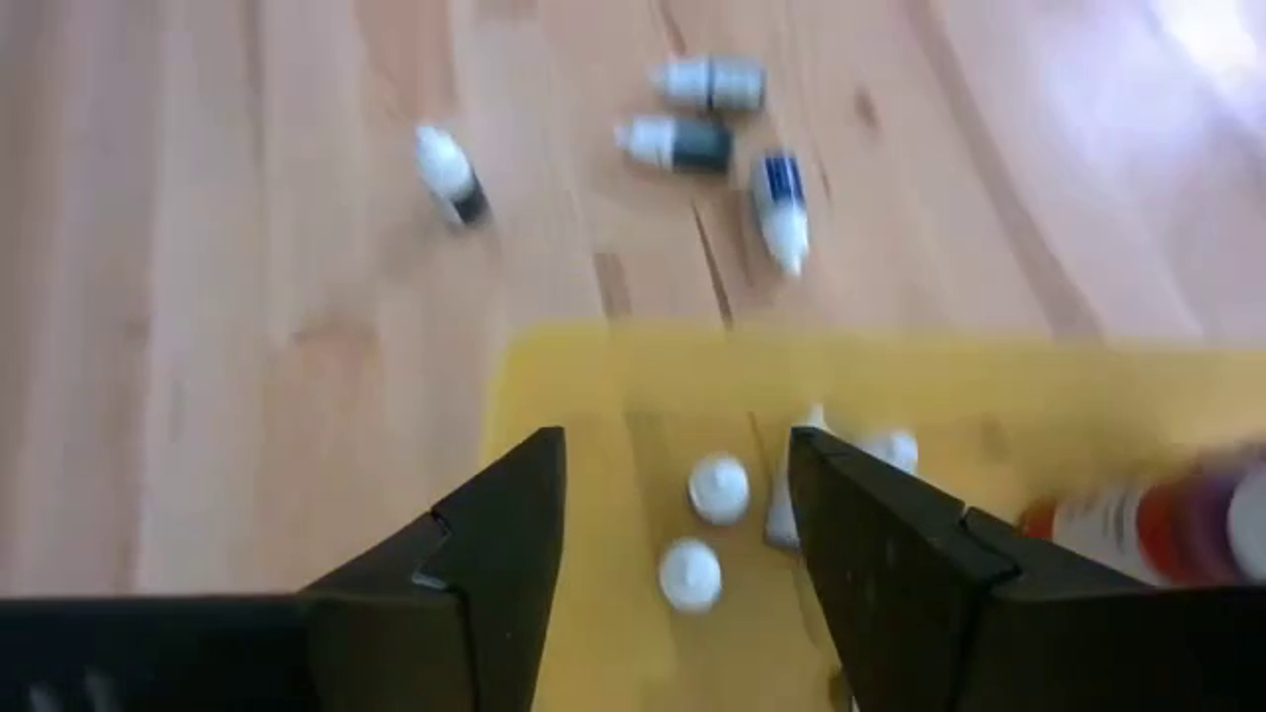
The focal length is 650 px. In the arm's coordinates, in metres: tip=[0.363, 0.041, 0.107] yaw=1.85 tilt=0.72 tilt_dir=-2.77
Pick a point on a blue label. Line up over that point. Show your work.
Blue label: at (780, 165)
Spot straight below the gripper: (689, 526)
Gap right in the image ≈ 0.039 m
Gap up in the image ≈ 0.132 m
Image right, in the arm's axes = (cos(yaw), sin(yaw)) = (cos(1.85), sin(1.85)) = (-0.276, 0.961)
Image up, in the arm's axes = (-sin(yaw), cos(yaw)) = (-0.961, -0.276)
Move = gap right × image right + gap up × image up = 0.039 × (-0.276, 0.961) + 0.132 × (-0.961, -0.276) = (-0.138, 0.001) m
Goal = tip + move = (0.363, 0.041) + (-0.138, 0.001) = (0.225, 0.042) m
Length of the move = √((-0.138)² + 0.001²) = 0.138 m
Lined up to begin with (within 0.02 m)? 0.138 ≥ 0.02, so no
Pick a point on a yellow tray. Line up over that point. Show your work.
Yellow tray: at (1039, 418)
Spot straight below the gripper: (689, 526)
Gap right in the image ≈ 0.128 m
Gap up in the image ≈ 0.037 m
Image right, in the arm's axes = (cos(yaw), sin(yaw)) = (cos(1.85), sin(1.85)) = (-0.276, 0.961)
Image up, in the arm's axes = (-sin(yaw), cos(yaw)) = (-0.961, -0.276)
Move = gap right × image right + gap up × image up = 0.128 × (-0.276, 0.961) + 0.037 × (-0.961, -0.276) = (-0.071, 0.113) m
Goal = tip + move = (0.363, 0.041) + (-0.071, 0.113) = (0.292, 0.154) m
Length of the move = √((-0.071)² + 0.113²) = 0.133 m
Lined up to begin with (within 0.02 m)? 0.133 ≥ 0.02, so no
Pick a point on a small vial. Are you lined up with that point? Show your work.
Small vial: at (675, 145)
Spot straight below the gripper: (689, 526)
Gap right in the image ≈ 0.000 m
Gap up in the image ≈ 0.144 m
Image right, in the arm's axes = (cos(yaw), sin(yaw)) = (cos(1.85), sin(1.85)) = (-0.276, 0.961)
Image up, in the arm's axes = (-sin(yaw), cos(yaw)) = (-0.961, -0.276)
Move = gap right × image right + gap up × image up = 0.000 × (-0.276, 0.961) + 0.144 × (-0.961, -0.276) = (-0.138, -0.040) m
Goal = tip + move = (0.363, 0.041) + (-0.138, -0.040) = (0.225, 0.001) m
Length of the move = √((-0.138)² + (-0.040)²) = 0.144 m
Lined up (within 0.02 m)? 0.144 ≥ 0.02, so no
